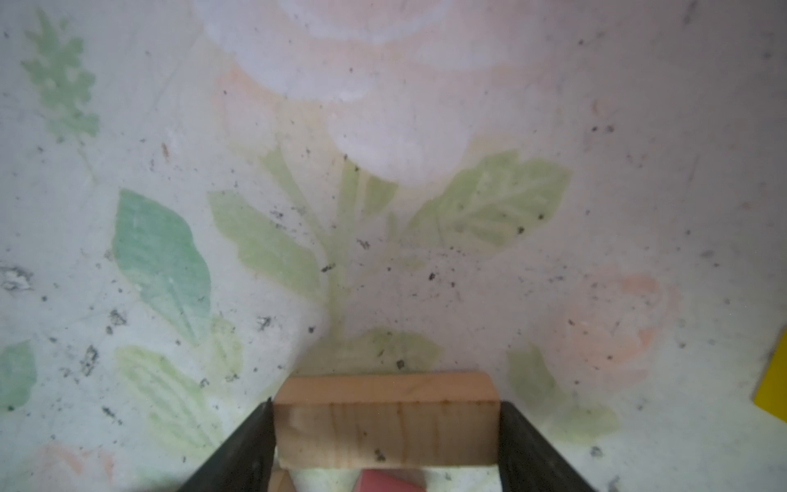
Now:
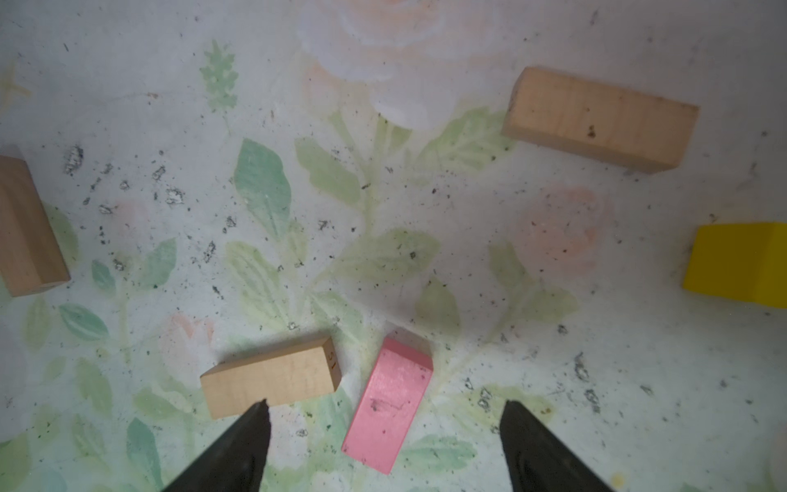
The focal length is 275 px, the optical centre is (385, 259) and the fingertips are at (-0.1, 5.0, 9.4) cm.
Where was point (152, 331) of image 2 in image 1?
[18, 467]
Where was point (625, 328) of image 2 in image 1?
[674, 449]
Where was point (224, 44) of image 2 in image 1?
[60, 18]
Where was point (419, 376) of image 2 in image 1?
out of view
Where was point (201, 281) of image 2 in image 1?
[84, 401]
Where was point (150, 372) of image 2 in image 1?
out of view
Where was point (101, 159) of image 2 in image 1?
out of view
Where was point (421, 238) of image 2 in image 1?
[412, 342]
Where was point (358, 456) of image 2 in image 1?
out of view
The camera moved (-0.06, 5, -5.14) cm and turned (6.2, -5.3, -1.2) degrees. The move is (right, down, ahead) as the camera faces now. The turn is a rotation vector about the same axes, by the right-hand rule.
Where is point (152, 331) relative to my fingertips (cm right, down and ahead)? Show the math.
Same point in image 1: (18, 467)
Lens distortion: small
Without the rotation = (18, 467) rotated by (-6.2, 5.3, 1.2) degrees = (51, 482)
Disparity in y = 482 - 331 = 151 px
Pixels from centre = 482 - 259 = 223 px
Depth = (focal length · move down - pixels from centre · move ahead) / disparity = (275 · 5 - 223 · (-5.14)) / 151 = (1375 - (-1146.22)) / 151 = 2521.22 / 151 = 16.7 cm
Right of the camera ≈ -14.2 cm
Down from the camera ≈ 4.1 cm
From the fingertips = (right, down, depth) - fingertips = (-14.2, 4.1, 16.7) - (-0.1, 5.0, 9.4) = (-14.1, -0.9, 7.3) cm
Is that point where the fingertips would close? no
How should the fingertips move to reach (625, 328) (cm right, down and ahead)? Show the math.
Same point in image 1: (674, 449)
Lens distortion: small
Without the rotation = (674, 449) rotated by (-6.2, 5.3, 1.2) degrees = (761, 532)
Disparity in y = 532 - 328 = 204 px
Pixels from centre = 532 - 259 = 273 px
Depth = (focal length · move down - pixels from centre · move ahead) / disparity = (275 · 5 - 273 · (-5.14)) / 204 = (1375 - (-1403.22)) / 204 = 2778.22 / 204 = 13.6 cm
Right of the camera ≈ 11.9 cm
Down from the camera ≈ 3.1 cm
From the fingertips = (right, down, depth) - fingertips = (11.9, 3.1, 13.6) - (-0.1, 5.0, 9.4) = (12.0, -1.9, 4.2) cm
Is that point where the fingertips would close? no
